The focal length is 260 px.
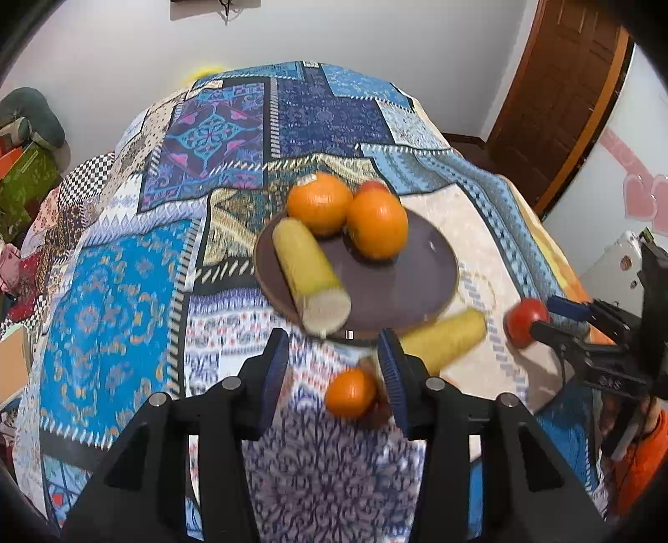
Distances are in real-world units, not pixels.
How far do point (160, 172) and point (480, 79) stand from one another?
2125 mm

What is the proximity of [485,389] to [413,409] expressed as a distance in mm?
164

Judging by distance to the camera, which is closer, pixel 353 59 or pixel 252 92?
pixel 252 92

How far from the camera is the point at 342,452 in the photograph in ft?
0.45

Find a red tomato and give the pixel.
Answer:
[374, 186]

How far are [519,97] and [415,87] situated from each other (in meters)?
0.94

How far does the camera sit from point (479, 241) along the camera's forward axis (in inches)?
10.53

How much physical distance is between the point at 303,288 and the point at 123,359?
172 mm

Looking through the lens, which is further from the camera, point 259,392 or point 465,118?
point 465,118

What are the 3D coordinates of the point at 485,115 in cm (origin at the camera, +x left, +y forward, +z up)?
(-129.9, 163.9, 132.6)

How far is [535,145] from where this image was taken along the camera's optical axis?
1.32m

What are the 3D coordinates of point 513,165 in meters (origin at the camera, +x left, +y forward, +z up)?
(-1.448, 1.581, 0.841)

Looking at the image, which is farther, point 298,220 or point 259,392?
point 298,220

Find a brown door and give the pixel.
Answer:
(560, 96)

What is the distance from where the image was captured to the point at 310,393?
162 mm

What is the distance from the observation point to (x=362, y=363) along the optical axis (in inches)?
6.31

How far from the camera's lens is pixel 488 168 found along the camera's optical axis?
168.1cm

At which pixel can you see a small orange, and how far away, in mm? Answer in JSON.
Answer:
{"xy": [351, 393], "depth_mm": 139}

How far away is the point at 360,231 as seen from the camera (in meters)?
0.22

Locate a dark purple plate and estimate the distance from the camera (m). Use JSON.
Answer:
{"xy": [397, 284], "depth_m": 0.233}

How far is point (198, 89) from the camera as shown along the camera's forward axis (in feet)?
1.23
